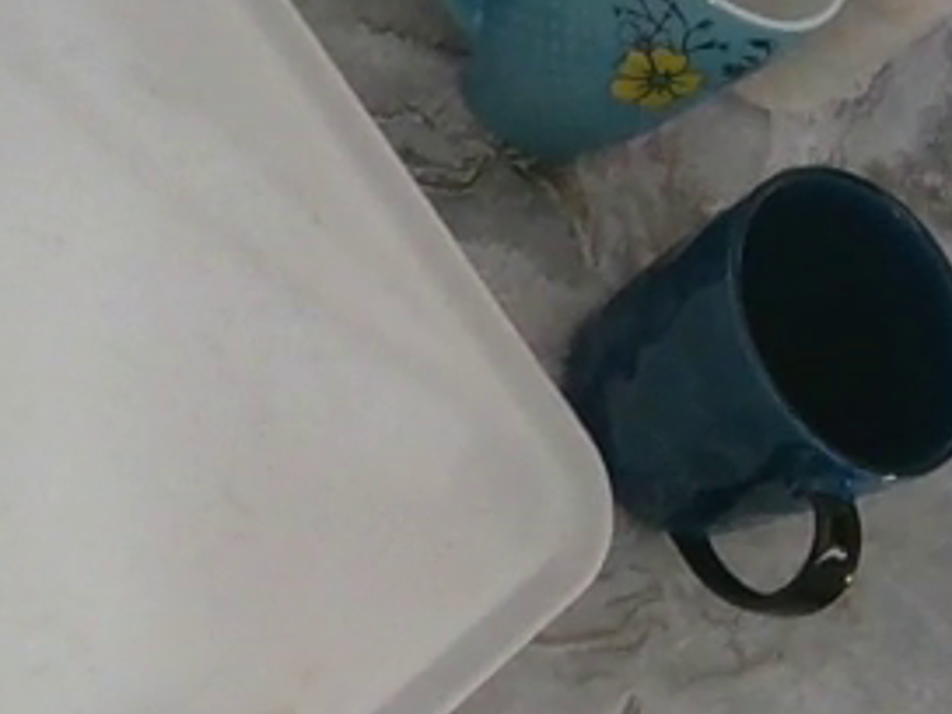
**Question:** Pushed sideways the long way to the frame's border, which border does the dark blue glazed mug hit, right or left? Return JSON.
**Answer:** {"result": "left"}

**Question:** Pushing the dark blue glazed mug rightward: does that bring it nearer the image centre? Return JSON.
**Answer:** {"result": "no"}

